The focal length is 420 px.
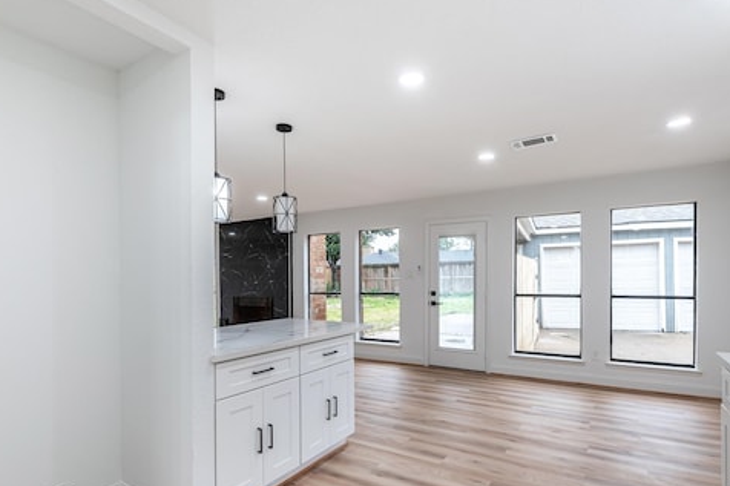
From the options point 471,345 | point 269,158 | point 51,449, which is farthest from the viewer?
point 471,345

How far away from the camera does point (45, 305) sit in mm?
2074

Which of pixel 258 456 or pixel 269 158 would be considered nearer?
pixel 258 456

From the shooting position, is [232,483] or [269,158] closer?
[232,483]

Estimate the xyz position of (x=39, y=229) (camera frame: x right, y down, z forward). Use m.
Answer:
(-1.60, -0.06, 2.08)

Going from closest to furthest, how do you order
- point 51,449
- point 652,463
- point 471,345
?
point 51,449
point 652,463
point 471,345

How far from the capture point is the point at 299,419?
263 cm

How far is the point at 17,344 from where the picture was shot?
6.45 ft

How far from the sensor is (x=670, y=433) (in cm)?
328

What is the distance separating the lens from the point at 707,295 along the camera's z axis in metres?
4.32

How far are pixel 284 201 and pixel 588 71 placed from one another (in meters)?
2.27

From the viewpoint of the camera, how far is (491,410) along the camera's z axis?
390 centimetres

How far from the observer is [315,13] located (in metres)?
1.88

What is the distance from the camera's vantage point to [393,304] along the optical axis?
647 centimetres

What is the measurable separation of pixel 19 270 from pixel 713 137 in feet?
16.1

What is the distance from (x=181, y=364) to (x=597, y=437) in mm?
3143

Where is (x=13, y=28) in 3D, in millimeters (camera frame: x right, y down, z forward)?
(-1650, -1000, 2043)

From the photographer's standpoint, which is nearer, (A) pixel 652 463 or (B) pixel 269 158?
(A) pixel 652 463

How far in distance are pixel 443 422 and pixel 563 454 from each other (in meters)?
1.01

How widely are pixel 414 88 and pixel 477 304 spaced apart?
12.3ft

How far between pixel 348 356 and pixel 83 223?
193cm

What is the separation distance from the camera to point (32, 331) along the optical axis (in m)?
2.02

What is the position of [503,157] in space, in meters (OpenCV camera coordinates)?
(1.34, -0.82, 4.05)
